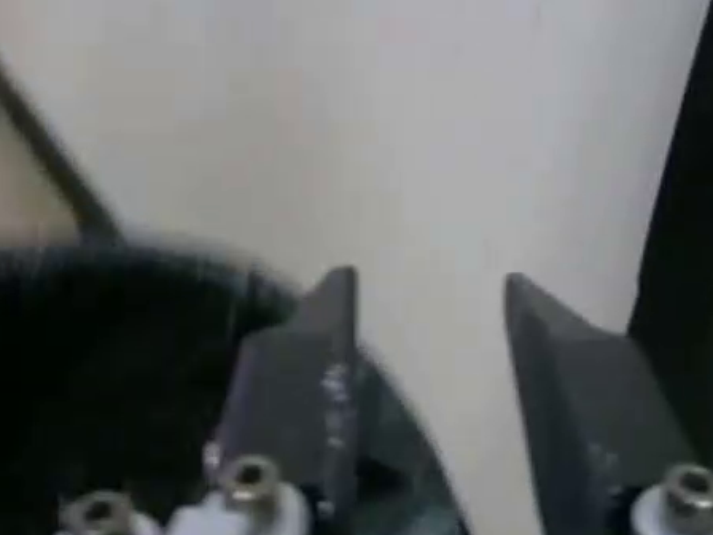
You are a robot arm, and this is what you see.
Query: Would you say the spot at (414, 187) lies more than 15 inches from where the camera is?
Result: yep
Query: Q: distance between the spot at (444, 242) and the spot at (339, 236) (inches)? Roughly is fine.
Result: approx. 5 inches
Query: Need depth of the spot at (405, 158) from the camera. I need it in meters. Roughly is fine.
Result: approx. 0.67 meters
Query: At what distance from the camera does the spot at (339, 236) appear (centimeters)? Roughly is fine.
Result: approx. 75 centimeters
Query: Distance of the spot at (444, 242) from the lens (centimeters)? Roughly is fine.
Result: approx. 65 centimeters
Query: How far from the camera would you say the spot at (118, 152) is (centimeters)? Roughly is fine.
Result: approx. 106 centimeters
